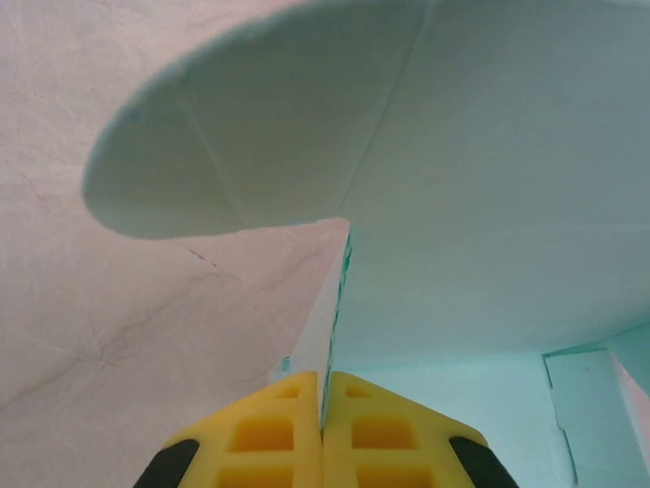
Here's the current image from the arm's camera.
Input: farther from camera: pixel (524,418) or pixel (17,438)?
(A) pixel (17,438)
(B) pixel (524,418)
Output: B
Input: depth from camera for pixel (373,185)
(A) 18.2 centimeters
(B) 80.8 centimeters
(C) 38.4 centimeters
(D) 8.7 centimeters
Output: D
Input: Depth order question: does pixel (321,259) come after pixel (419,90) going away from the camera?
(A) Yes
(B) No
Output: A
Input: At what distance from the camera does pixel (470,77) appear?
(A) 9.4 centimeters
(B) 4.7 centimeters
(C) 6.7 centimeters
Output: C
